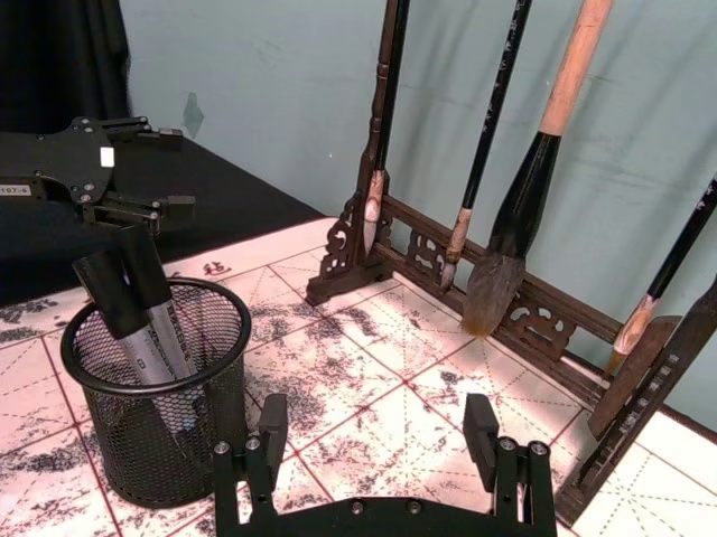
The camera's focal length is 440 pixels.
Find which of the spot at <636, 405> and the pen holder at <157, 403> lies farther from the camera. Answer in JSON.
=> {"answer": "spot at <636, 405>"}
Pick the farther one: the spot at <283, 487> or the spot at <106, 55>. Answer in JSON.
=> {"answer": "spot at <106, 55>"}
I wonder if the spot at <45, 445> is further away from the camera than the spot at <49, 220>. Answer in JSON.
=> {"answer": false}
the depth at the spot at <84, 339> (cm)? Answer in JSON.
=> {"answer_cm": 22.8}
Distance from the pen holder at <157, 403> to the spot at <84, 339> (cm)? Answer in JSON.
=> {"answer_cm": 6.1}
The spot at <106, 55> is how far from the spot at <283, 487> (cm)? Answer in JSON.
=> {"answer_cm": 86.1}
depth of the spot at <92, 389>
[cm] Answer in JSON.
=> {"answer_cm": 19.6}
